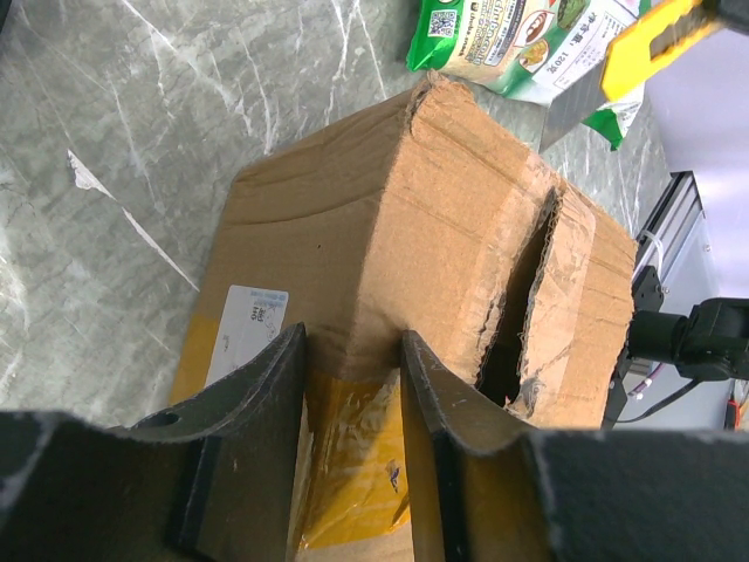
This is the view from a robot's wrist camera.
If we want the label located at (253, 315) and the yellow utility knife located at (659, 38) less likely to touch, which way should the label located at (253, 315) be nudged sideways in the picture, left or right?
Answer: left
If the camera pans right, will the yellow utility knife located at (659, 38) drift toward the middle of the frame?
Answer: yes
